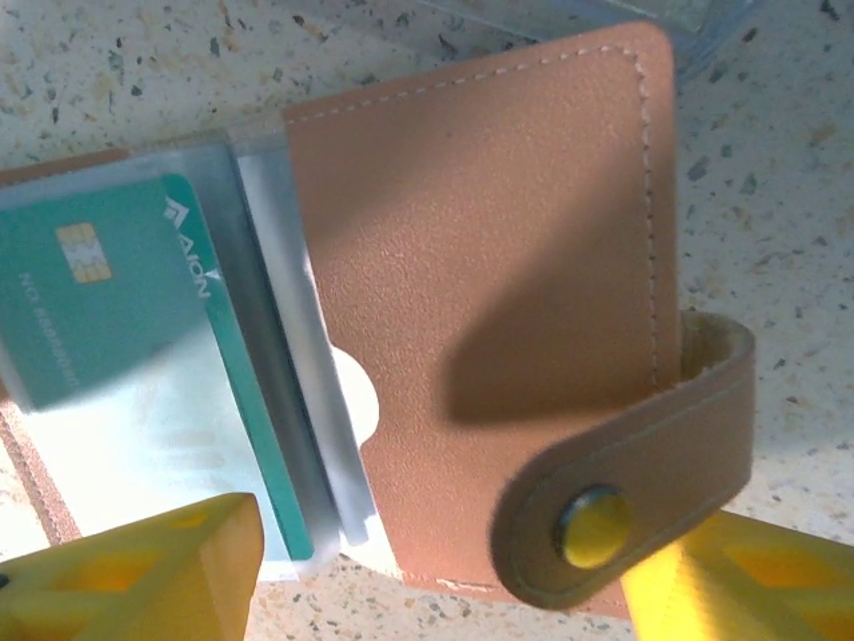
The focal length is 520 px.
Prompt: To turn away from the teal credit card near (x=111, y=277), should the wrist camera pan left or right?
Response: right

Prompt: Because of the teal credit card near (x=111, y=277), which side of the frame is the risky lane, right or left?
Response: left

